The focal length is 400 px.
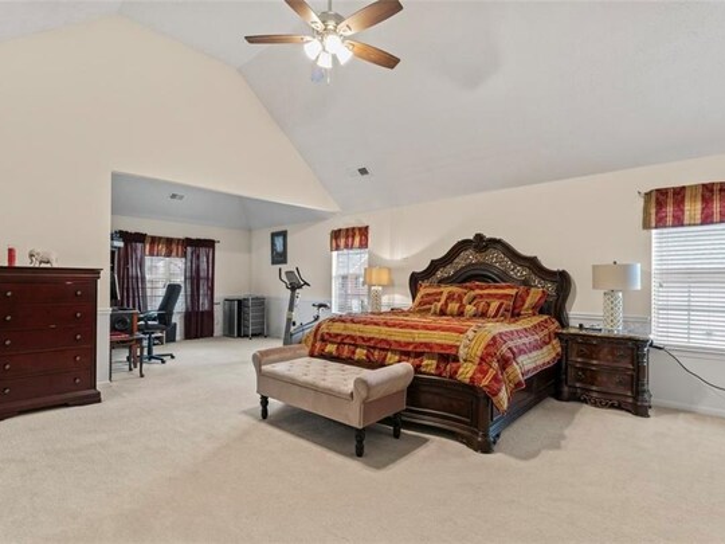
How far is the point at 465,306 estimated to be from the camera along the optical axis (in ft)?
15.5

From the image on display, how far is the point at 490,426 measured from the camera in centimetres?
292

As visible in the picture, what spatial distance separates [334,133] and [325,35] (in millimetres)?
2894

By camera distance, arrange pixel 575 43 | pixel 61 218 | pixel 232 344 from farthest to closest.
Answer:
pixel 232 344 > pixel 61 218 > pixel 575 43

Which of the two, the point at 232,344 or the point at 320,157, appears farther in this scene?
the point at 232,344

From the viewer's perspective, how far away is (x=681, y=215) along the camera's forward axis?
154 inches

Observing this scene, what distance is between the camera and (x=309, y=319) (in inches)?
310

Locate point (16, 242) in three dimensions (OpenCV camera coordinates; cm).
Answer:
(-335, -29, 384)

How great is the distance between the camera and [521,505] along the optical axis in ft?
7.23

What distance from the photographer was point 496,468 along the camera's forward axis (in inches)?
104

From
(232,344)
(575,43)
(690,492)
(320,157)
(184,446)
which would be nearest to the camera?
(690,492)

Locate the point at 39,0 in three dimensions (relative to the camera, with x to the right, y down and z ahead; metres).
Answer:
(-2.71, -2.27, 3.33)

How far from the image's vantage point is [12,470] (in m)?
2.50

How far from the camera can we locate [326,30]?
2.75 m

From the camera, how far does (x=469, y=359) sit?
2.97 metres

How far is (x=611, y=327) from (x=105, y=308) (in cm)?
537

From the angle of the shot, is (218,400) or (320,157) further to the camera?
(320,157)

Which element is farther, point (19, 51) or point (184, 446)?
point (19, 51)

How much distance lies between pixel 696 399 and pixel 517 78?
348 centimetres

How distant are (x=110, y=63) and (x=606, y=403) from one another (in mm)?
6174

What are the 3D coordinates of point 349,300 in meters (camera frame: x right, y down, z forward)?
(-0.24, 0.51, 7.30)

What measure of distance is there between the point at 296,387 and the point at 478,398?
1.38 m

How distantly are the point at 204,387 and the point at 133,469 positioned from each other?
197 cm
